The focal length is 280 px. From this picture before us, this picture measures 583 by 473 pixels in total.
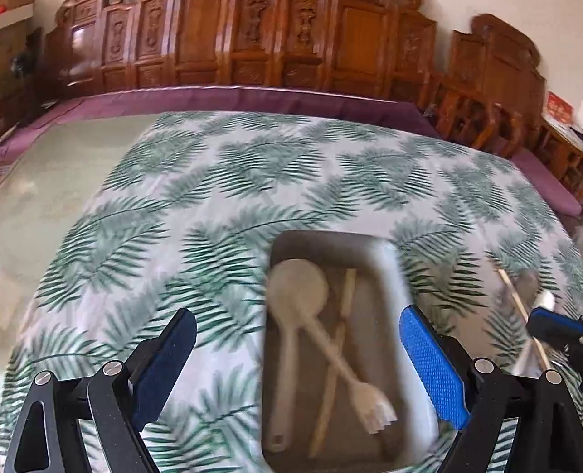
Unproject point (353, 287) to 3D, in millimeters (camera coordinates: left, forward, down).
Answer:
(-63, 278, 52)

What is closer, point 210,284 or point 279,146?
point 210,284

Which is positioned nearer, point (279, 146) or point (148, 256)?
point (148, 256)

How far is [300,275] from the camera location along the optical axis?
25.3 centimetres

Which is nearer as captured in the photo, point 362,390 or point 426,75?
point 362,390

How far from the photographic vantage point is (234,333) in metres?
0.236

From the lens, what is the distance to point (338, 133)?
53.0 centimetres

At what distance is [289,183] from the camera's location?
39.5cm

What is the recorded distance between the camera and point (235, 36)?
94.5 centimetres

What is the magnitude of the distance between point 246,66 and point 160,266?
106.6cm

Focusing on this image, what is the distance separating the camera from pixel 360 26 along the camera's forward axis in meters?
0.909

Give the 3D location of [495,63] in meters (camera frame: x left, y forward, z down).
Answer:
(-1.012, 0.906, -0.870)

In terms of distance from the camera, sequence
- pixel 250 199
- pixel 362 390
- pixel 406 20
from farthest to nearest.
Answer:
pixel 406 20 → pixel 250 199 → pixel 362 390

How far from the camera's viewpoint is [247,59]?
100.4 cm

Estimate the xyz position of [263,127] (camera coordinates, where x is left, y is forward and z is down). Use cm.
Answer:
(5.7, 51.7, -21.4)

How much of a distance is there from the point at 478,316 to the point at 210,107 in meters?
0.933

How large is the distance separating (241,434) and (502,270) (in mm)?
384

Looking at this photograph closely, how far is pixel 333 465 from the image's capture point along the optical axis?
16.0 cm

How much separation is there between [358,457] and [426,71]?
1348mm

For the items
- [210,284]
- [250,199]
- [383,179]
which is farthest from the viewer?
[383,179]

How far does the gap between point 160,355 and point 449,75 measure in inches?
57.02

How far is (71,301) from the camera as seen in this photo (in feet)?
0.747

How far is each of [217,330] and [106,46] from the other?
4.896 feet
